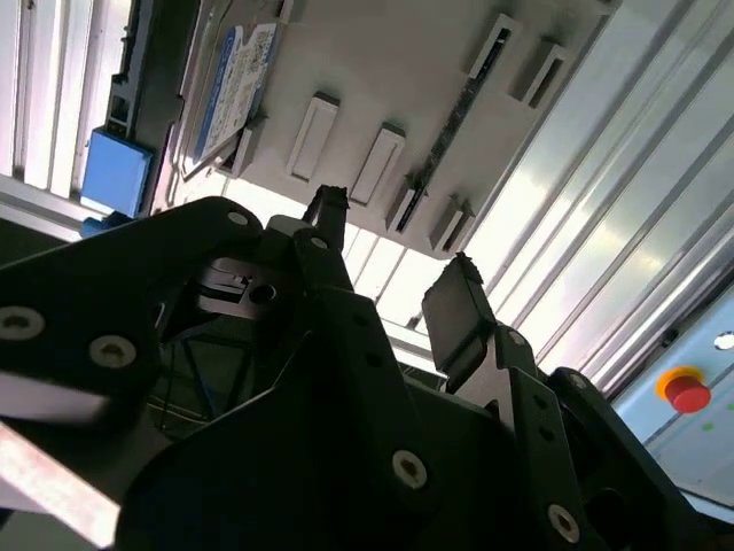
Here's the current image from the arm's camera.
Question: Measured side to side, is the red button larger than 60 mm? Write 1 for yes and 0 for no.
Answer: 0

